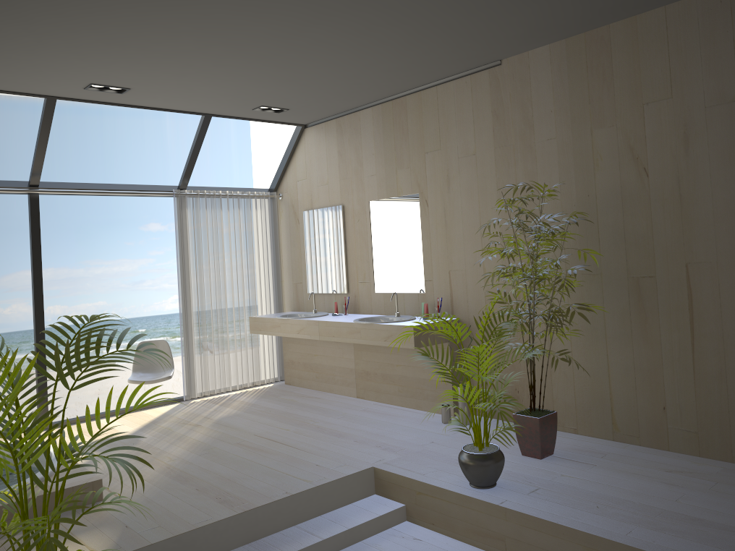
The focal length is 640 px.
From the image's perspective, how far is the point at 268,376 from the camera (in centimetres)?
698

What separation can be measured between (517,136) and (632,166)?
93cm

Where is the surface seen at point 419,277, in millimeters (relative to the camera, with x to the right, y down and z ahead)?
(457, 14, 5583)

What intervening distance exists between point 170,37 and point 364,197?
257 centimetres

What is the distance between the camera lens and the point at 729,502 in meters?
3.24

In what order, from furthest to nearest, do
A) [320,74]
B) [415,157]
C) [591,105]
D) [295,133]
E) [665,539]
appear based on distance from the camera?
1. [295,133]
2. [415,157]
3. [320,74]
4. [591,105]
5. [665,539]

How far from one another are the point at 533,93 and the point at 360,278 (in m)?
2.44

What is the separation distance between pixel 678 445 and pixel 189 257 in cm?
455

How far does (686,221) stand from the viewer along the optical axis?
386cm

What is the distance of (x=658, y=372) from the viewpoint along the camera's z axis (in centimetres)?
407

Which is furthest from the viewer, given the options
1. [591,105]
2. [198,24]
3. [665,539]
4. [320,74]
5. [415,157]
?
[415,157]

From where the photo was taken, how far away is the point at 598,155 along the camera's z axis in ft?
14.0

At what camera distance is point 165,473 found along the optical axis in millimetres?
4234

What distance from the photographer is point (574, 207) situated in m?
4.41

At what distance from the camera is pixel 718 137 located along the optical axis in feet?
12.1

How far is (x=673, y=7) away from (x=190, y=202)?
4552 mm

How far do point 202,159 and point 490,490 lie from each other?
47.7 ft

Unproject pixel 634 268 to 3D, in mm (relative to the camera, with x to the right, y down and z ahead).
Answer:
(1719, -46, 4134)

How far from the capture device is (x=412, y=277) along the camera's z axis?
5.65m

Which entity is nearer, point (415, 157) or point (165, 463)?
point (165, 463)

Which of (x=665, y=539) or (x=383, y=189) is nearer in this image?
(x=665, y=539)

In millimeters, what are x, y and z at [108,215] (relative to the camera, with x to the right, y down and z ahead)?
(-6333, -1465, 15624)

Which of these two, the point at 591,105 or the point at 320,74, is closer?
the point at 591,105
